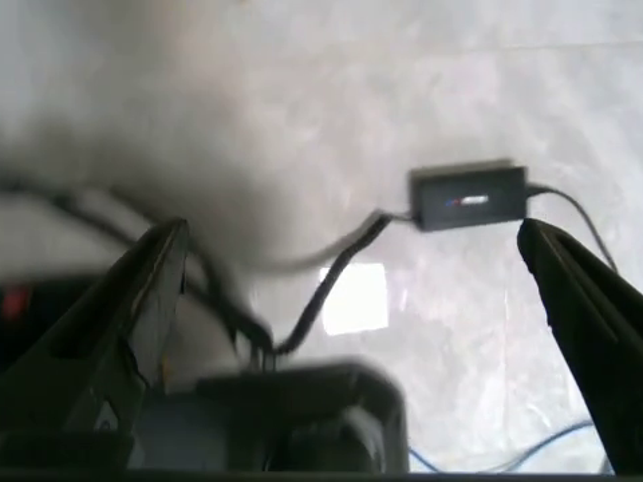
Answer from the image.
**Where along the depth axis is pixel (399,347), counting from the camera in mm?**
866 millimetres.

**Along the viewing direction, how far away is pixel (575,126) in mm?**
827 millimetres.

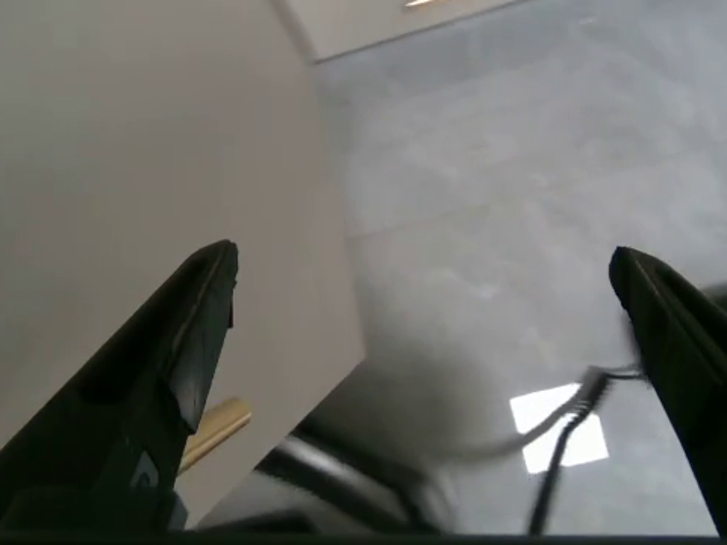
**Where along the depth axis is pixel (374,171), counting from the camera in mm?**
750 millimetres.

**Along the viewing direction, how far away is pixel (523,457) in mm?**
743 millimetres.

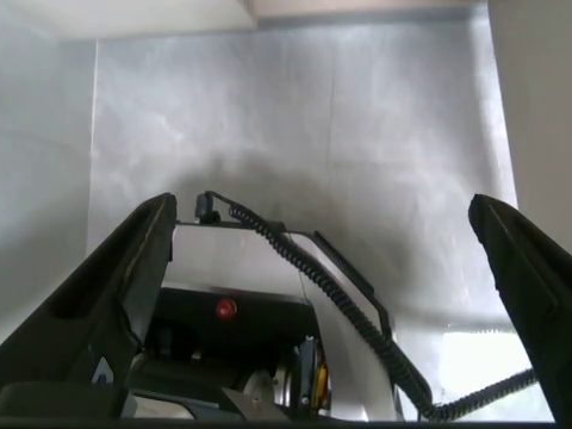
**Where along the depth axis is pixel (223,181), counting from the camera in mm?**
848 millimetres.

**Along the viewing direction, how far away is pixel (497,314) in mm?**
727 millimetres.

